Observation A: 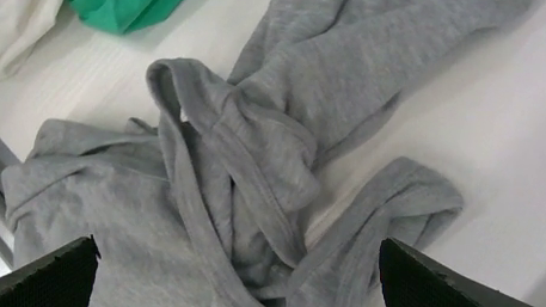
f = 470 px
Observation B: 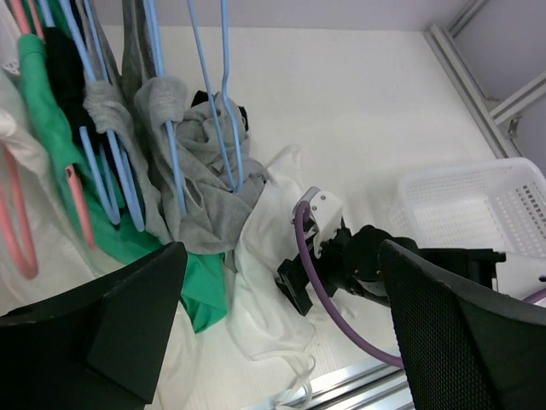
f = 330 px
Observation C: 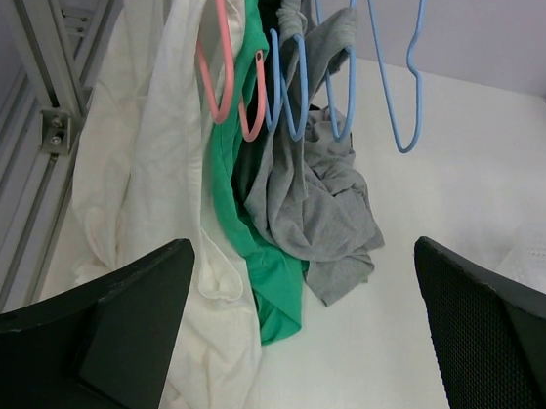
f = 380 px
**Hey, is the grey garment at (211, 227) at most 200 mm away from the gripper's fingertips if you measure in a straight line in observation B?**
Nope.

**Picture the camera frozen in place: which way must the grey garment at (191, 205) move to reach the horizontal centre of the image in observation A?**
right

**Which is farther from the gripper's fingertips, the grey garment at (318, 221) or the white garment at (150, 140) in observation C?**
grey garment

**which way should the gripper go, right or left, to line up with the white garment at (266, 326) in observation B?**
left

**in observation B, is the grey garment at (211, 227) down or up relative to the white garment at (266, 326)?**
up

